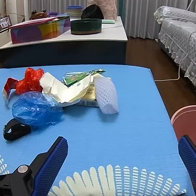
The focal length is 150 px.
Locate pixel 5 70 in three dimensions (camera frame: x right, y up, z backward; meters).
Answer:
(-0.431, 0.121, -0.580)

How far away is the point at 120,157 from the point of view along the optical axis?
24.4 cm

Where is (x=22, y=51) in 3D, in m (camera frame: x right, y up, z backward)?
(-0.335, 0.199, -0.569)

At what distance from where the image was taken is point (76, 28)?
582 millimetres

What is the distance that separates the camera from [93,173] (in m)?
0.221

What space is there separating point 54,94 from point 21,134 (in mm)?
120

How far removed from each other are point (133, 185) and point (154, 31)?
7.902ft

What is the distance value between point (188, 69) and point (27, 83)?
40.17 inches

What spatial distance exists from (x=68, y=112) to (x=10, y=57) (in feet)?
1.533

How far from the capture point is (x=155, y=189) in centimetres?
18.5

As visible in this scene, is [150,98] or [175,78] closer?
[150,98]

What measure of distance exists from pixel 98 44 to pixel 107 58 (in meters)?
0.066

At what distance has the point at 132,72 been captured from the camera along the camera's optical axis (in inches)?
20.09

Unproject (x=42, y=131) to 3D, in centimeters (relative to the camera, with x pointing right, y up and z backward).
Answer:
(-12.2, -7.2, -30.3)

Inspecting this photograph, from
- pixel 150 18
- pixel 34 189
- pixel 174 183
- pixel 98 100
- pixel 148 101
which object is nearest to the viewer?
pixel 34 189

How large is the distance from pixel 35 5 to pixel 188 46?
2377 millimetres

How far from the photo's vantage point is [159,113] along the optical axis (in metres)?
0.334

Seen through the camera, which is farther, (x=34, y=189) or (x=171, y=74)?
(x=171, y=74)

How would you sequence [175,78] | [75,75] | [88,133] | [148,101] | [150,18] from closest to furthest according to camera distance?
1. [88,133]
2. [148,101]
3. [75,75]
4. [175,78]
5. [150,18]

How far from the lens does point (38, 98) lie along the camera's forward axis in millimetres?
302

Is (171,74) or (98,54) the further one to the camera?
(171,74)

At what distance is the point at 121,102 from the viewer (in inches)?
14.70

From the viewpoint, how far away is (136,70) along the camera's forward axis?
1.715 feet
